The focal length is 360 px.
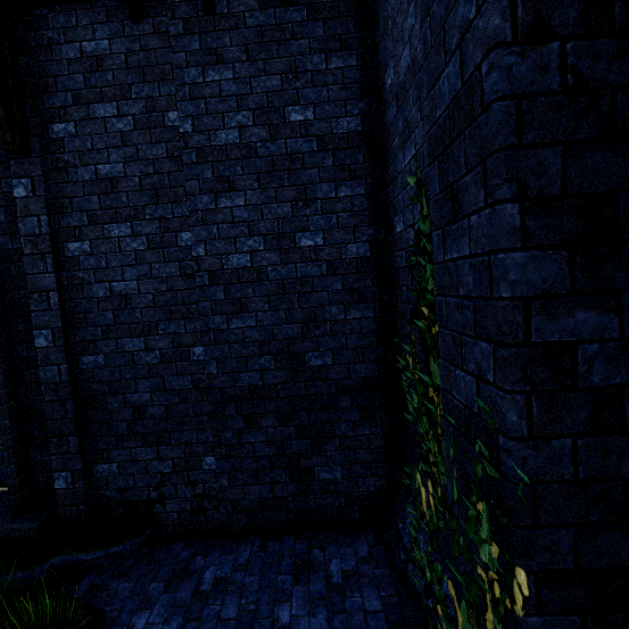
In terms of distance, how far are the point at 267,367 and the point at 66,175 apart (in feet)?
11.8

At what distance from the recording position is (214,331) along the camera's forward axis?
4725mm

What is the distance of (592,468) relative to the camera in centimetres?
149

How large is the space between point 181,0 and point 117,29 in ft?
2.85

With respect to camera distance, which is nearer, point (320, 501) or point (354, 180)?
point (354, 180)

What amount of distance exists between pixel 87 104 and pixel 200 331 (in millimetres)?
3213

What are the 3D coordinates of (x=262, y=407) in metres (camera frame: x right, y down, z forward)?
(-0.70, 1.24, 4.81)

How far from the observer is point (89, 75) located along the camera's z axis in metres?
4.45

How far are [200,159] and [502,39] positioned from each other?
156 inches

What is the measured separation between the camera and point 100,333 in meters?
4.70

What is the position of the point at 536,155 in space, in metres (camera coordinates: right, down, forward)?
(0.82, -0.59, 1.40)

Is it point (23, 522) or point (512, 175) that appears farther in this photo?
point (23, 522)

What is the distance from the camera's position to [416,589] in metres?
3.79

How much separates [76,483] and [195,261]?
3.43 meters

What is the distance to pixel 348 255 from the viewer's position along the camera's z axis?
184 inches

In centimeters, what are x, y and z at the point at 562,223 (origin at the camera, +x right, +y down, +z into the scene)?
(93, -34, 142)

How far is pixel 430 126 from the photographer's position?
2.05 m

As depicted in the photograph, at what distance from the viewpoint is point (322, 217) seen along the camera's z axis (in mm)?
4633

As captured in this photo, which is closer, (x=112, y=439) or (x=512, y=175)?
(x=512, y=175)

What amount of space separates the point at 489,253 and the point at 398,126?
108 inches

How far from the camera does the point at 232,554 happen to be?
15.1ft
